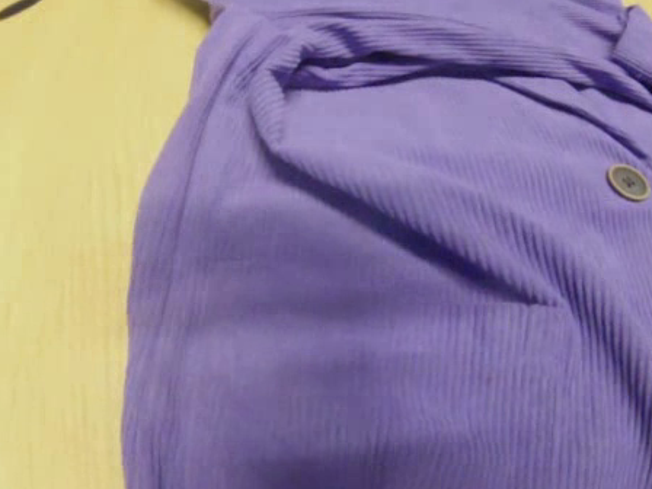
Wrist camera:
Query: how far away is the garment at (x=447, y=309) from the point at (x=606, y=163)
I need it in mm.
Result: 129 mm
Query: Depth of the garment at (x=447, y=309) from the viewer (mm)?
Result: 154 mm
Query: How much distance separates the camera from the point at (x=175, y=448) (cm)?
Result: 13.2 cm
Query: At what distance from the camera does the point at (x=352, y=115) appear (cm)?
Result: 20.9 cm
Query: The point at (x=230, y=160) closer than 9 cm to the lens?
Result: no
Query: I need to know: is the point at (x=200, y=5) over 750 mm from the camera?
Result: no
